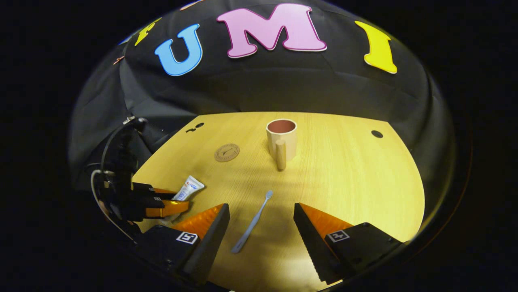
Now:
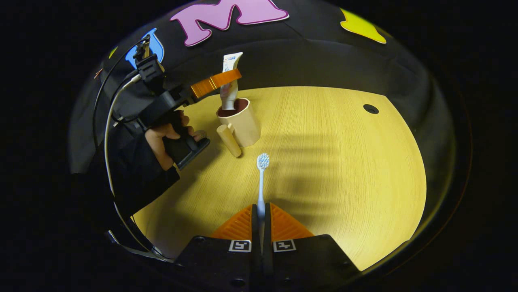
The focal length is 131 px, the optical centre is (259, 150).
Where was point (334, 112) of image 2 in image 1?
[350, 136]
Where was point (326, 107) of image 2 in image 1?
[344, 133]
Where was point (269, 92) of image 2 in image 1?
[293, 116]
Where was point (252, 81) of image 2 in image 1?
[279, 104]
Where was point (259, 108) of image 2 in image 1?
hidden
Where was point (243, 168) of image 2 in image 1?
[285, 180]
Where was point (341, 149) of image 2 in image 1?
[359, 165]
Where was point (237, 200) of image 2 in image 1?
[284, 207]
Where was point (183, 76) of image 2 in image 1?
[211, 87]
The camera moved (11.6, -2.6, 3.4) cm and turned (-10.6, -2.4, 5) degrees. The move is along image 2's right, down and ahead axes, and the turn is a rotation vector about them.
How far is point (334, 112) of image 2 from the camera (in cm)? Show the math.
Match in image 1: (350, 136)
Lens distortion: too large to triangulate
Estimated depth ≈ 31.3 cm
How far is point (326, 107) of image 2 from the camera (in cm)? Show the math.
Match in image 1: (344, 133)
Lens distortion: too large to triangulate
Estimated depth ≈ 33.2 cm
